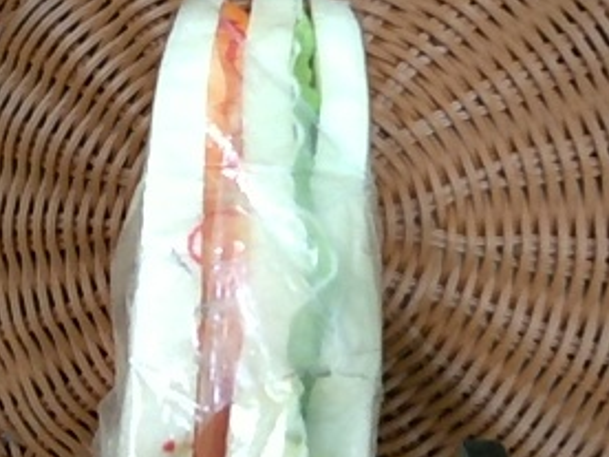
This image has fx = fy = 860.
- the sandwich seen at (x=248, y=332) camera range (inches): 6.5
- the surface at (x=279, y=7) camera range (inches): 8.6
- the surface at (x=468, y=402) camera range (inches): 9.8
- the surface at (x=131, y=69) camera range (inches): 9.7
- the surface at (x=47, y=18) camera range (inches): 9.8
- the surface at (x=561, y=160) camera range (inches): 9.5
